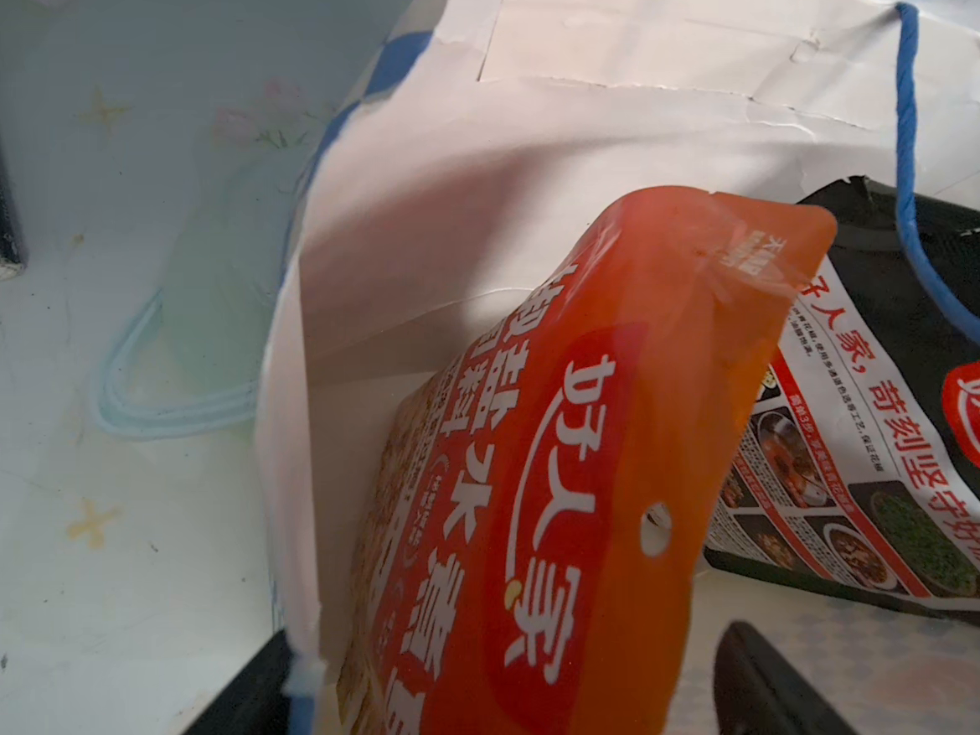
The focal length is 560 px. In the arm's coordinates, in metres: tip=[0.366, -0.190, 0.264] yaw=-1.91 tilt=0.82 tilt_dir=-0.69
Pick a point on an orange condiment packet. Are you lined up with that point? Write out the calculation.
Orange condiment packet: pixel (554, 473)
Where the gripper would land if it went straight down: (513, 634)
Offset right in the image ≈ 0.008 m
Offset up in the image ≈ 0.025 m
Image right, in the arm's axes = (cos(yaw), sin(yaw)) = (cos(-1.91), sin(-1.91)) = (-0.333, -0.943)
Image up, in the arm's axes = (-sin(yaw), cos(yaw)) = (0.943, -0.333)
Move = offset right × image right + offset up × image up = 0.008 × (-0.333, -0.943) + 0.025 × (0.943, -0.333) = (0.021, -0.016) m
Goal = tip + move = (0.366, -0.190) + (0.021, -0.016) = (0.387, -0.206) m
Distance to move = √(0.021² + (-0.016)²) = 0.026 m
Lined up (within 0.02 m)? 0.026 ≥ 0.02, so no
